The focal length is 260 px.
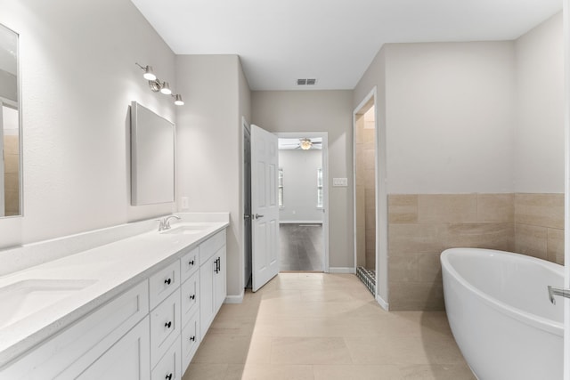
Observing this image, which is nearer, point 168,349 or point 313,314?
point 168,349

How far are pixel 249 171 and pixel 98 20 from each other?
227 centimetres

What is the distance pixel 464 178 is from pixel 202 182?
2.68 meters

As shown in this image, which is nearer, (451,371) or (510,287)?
(451,371)

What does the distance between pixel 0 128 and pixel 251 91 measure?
3.08 m

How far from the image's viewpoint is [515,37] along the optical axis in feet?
8.45

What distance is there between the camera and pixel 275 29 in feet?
7.86

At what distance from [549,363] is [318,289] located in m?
2.22

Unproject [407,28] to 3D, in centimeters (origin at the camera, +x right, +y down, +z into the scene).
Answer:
(113, -149, 241)

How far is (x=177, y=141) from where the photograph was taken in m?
2.80

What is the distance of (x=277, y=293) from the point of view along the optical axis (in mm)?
3107

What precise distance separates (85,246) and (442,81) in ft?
10.7

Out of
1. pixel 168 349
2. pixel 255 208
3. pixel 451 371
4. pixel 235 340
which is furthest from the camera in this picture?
pixel 255 208

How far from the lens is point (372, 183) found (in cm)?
378

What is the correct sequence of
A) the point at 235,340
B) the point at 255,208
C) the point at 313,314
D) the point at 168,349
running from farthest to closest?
the point at 255,208, the point at 313,314, the point at 235,340, the point at 168,349

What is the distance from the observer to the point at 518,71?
2.57 m

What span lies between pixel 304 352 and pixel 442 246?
1693 mm

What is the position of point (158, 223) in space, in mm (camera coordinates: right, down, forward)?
(-1130, 301, 2324)

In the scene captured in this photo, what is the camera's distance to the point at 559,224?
216 centimetres

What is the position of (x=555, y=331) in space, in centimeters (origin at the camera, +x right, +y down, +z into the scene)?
(123, 64, 119)

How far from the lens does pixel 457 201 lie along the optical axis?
8.56 ft

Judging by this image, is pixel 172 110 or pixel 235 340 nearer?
pixel 235 340

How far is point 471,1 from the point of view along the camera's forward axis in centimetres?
206
